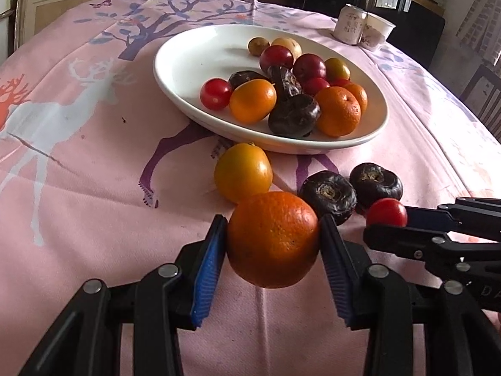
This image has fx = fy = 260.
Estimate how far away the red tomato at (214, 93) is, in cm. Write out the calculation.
Real size ≈ 2.6 cm
Edges: (200, 89), (229, 98)
Size in pixels = √((229 − 200)² + (98 − 89)²) = 30 px
Depth = focal length × real size / size in pixels = 260 × 2.6 / 30 = 22.5 cm
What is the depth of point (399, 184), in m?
0.196
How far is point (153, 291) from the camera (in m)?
0.064
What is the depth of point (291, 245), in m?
0.101
